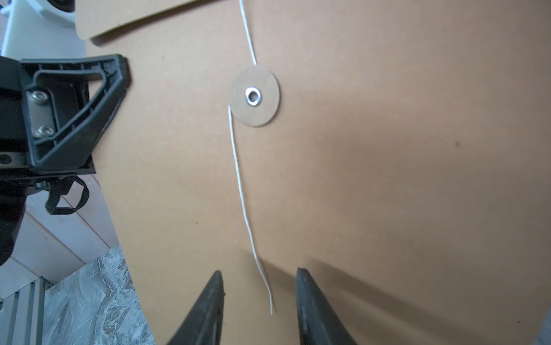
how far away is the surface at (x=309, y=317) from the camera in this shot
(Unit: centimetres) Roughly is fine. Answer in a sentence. The distance between the lens and the surface at (x=309, y=317) is 8cm.
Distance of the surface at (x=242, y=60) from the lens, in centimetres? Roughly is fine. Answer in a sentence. Relative to the camera, the surface at (x=242, y=60) sits at a depth of 9cm.
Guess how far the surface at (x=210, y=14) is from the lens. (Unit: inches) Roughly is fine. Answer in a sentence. Seen from the camera, the surface at (x=210, y=14) lies at a depth of 4in.
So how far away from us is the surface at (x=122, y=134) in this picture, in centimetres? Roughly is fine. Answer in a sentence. In this image, the depth of the surface at (x=122, y=134) is roughly 12cm.
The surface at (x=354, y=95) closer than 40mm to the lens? no
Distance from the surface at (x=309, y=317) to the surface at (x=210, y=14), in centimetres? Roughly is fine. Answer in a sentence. From the surface at (x=210, y=14) to the surface at (x=309, y=317) it is 13cm.
